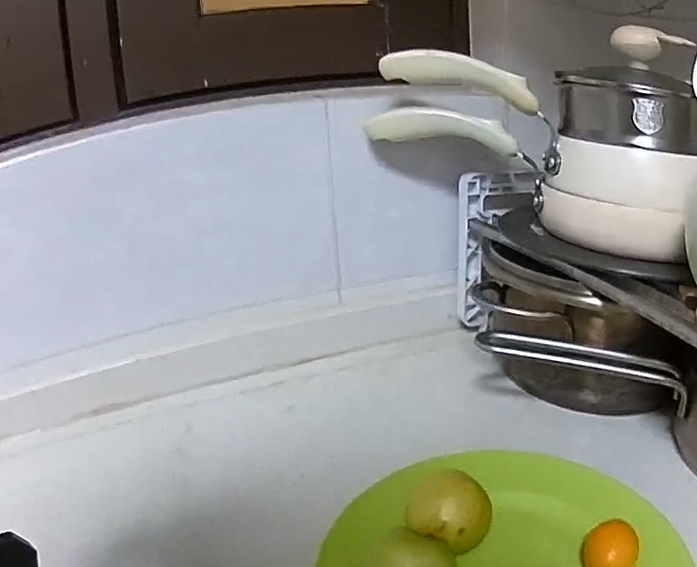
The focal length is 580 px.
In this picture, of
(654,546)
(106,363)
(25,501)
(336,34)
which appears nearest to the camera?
(654,546)

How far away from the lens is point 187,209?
0.491m

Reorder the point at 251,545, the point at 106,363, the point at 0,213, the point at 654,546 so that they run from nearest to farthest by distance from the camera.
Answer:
the point at 654,546 → the point at 251,545 → the point at 0,213 → the point at 106,363

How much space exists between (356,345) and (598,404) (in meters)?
0.240

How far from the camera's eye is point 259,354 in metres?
0.537

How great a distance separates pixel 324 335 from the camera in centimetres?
55.6

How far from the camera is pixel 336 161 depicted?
1.718 feet

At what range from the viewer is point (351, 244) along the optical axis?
21.84 inches

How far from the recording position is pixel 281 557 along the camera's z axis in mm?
320

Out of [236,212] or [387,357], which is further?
[387,357]

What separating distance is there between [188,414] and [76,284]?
0.155m

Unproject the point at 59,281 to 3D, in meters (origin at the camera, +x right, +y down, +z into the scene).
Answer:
(-0.251, -0.015, 0.468)

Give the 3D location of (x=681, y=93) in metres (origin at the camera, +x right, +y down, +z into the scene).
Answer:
(0.243, -0.162, 0.374)

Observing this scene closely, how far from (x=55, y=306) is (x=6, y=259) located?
64mm

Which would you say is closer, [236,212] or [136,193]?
[136,193]

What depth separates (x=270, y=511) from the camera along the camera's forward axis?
0.360 metres

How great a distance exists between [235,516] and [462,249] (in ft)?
1.079

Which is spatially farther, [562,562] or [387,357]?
[387,357]

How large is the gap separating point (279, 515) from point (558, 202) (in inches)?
12.43

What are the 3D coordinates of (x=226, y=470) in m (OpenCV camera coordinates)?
(-0.091, 0.135, 0.406)

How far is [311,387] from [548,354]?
8.37 inches

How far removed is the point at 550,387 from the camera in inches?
17.82

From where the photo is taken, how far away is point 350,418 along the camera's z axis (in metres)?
0.460
